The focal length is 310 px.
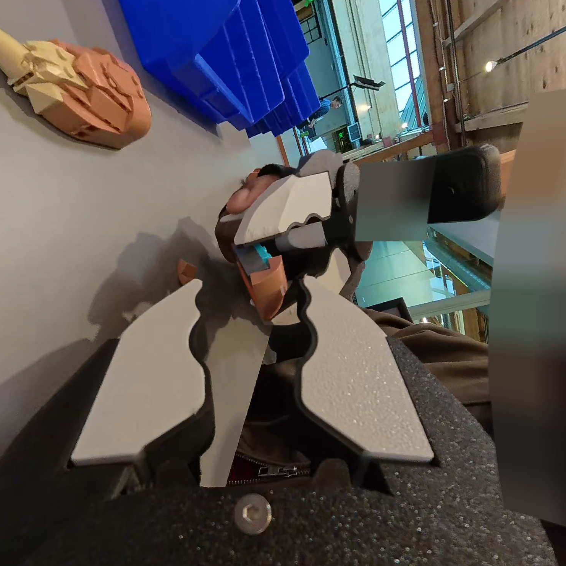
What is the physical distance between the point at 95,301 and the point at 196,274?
0.391 ft

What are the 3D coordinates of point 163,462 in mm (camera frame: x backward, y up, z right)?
(-61, -39, -26)

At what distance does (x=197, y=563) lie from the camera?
40mm

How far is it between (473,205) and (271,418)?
10.32 inches

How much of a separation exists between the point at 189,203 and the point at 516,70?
538.5 centimetres

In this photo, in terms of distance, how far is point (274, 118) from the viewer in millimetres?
744

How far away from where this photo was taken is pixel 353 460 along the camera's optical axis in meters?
0.063

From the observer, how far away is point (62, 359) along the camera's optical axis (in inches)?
4.99

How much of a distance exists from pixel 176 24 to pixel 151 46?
0.030m

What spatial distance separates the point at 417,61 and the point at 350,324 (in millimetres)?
6662

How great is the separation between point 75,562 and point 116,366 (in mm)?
45

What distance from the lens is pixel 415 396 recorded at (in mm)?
76

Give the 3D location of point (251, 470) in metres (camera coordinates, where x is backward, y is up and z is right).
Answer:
(-0.263, -0.169, -0.028)

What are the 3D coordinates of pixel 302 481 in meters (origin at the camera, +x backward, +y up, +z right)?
(-0.244, -0.164, 0.016)

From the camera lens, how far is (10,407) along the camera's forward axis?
102 millimetres

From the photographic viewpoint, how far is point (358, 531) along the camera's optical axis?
46 millimetres

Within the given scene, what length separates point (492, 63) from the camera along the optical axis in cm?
445.3

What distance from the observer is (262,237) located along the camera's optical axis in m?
0.149
